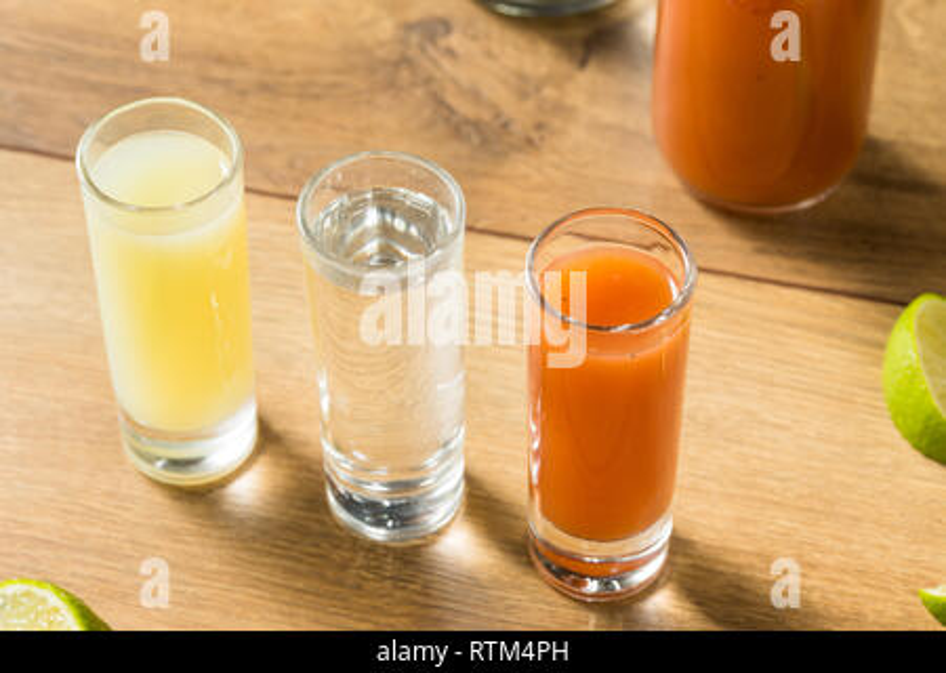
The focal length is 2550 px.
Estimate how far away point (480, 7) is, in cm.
83.0
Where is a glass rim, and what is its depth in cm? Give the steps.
Pixel: (638, 221)
Edges: (526, 261), (694, 276)
Apparent size = sqrt((694 - 526)**2 + (276 - 261)**2) = 169 px
Actual size ~ 4.1 cm
Distance = focal length * actual size / apparent size = 2550 * 4.1 / 169 = 61.9 cm
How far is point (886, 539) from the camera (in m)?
0.682
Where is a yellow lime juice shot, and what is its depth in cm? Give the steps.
Pixel: (173, 284)
Edges: (152, 99), (194, 482)
Apparent size = sqrt((194 - 152)**2 + (482 - 99)**2) = 385 px
Actual size ~ 10.0 cm
Distance = focal length * actual size / apparent size = 2550 * 10.0 / 385 = 66.2 cm
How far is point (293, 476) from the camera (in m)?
0.701
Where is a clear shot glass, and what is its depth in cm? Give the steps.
Pixel: (606, 398)
Edges: (598, 596), (614, 209)
Apparent size = sqrt((614 - 598)**2 + (596 - 209)**2) = 387 px
Actual size ~ 9.7 cm
Distance = focal length * actual size / apparent size = 2550 * 9.7 / 387 = 63.9 cm
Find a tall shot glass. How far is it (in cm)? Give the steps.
Pixel: (389, 341)
Edges: (377, 152), (398, 539)
Apparent size = sqrt((398 - 377)**2 + (539 - 152)**2) = 388 px
Actual size ~ 10.0 cm
Distance = focal length * actual size / apparent size = 2550 * 10.0 / 388 = 65.7 cm
